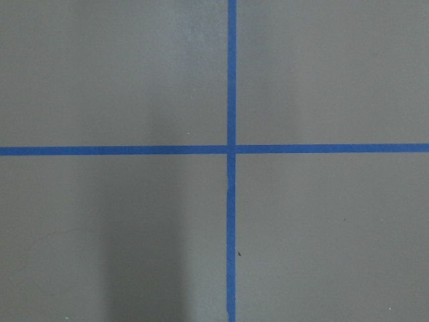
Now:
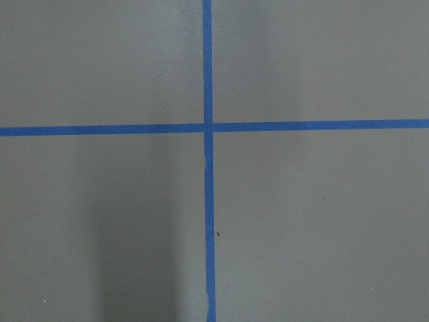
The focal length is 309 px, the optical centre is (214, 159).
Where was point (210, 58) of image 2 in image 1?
[234, 81]
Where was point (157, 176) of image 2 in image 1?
[180, 196]
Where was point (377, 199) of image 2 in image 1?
[394, 222]
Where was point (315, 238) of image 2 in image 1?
[334, 260]
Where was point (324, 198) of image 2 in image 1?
[343, 220]
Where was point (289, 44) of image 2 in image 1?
[310, 69]
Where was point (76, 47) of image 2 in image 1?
[103, 68]
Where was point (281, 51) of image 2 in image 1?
[303, 76]
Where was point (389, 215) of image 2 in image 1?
[407, 238]
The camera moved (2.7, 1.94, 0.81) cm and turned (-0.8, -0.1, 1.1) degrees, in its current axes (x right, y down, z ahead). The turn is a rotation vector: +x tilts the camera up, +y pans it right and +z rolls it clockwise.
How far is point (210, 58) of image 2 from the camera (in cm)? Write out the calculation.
In image 1: (234, 81)
Lens distortion: small
With the camera's turn undone = (234, 81) rotated by (0.8, 0.1, -1.1) degrees = (233, 76)
Parallax in x = 233 - 210 = 23 px
Pixels from centre = 233 - 214 = 19 px
Depth = (focal length · move right - pixels from centre · move ahead) / parallax = (309 · 2.7 - 19 · 0.81) / 23 = (834.3 - 15.39) / 23 = 818.91 / 23 = 35.6 cm
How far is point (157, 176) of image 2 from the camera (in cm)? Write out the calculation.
In image 1: (180, 196)
Lens distortion: small
With the camera's turn undone = (180, 196) rotated by (0.8, 0.1, -1.1) degrees = (181, 192)
Parallax in x = 181 - 157 = 24 px
Pixels from centre = 181 - 214 = -33 px
Depth = (focal length · move right - pixels from centre · move ahead) / parallax = (309 · 2.7 - (-33) · 0.81) / 24 = (834.3 - (-26.73)) / 24 = 861.03 / 24 = 35.9 cm
